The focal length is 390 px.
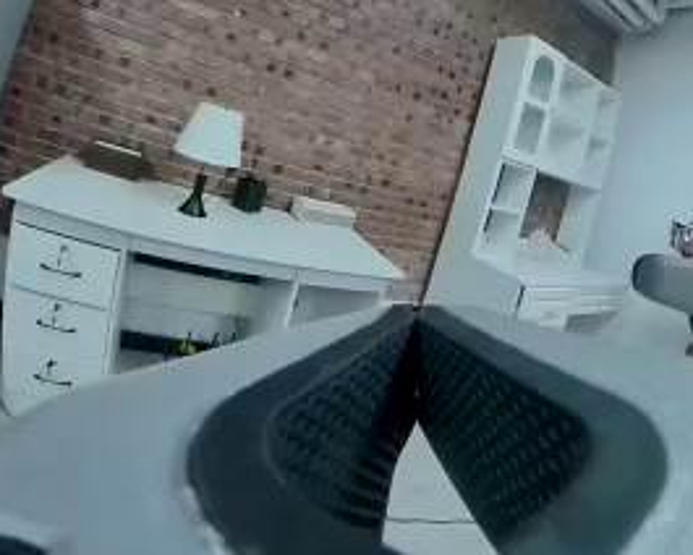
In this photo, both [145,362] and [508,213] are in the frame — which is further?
[508,213]

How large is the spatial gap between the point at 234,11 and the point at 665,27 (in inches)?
116.48

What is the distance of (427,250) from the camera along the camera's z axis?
219.9 cm

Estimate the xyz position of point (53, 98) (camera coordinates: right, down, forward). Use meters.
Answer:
(-1.142, -0.565, 1.265)

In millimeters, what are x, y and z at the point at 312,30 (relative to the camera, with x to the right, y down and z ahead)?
(-180, -1032, 1476)

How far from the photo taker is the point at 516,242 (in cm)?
211.3

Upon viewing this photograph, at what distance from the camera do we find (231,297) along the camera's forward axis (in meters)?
1.705

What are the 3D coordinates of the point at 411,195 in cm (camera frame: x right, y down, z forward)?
(33.4, -41.3, 201.5)

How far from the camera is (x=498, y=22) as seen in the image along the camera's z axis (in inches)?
70.09

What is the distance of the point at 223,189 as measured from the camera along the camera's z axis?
1645mm

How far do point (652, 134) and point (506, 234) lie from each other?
145.1cm

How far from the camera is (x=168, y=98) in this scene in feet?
4.639

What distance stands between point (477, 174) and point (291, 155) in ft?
3.078

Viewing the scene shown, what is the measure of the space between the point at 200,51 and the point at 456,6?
1316 mm

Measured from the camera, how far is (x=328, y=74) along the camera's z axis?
158.9cm

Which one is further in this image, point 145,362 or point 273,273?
point 145,362

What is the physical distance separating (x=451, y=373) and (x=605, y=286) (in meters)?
2.297

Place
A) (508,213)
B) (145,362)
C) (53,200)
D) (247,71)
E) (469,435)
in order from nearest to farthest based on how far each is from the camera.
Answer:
(469,435), (53,200), (247,71), (145,362), (508,213)

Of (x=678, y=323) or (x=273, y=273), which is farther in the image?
(x=678, y=323)

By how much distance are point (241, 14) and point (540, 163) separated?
1.634 meters

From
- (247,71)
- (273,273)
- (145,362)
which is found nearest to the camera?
(273,273)

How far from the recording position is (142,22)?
1.245 metres

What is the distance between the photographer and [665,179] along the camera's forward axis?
6.900 ft
